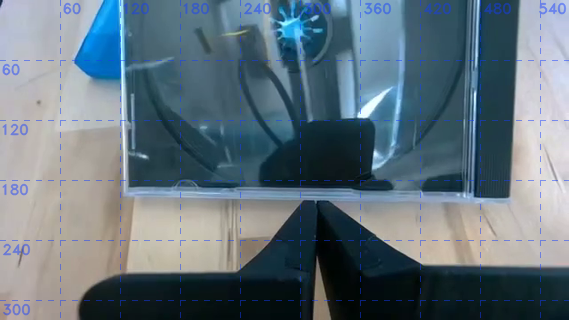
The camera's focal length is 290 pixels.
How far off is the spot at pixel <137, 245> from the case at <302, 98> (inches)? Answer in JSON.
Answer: {"estimate_in": 3.2}
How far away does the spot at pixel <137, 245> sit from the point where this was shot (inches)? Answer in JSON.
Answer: {"estimate_in": 4.2}
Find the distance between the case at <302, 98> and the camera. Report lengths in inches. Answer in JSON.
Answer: {"estimate_in": 4.1}
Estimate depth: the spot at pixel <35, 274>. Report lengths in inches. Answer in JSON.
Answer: {"estimate_in": 4.2}
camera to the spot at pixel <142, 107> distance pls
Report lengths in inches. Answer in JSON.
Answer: {"estimate_in": 4.2}
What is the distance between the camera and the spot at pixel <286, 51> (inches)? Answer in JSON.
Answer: {"estimate_in": 4.2}
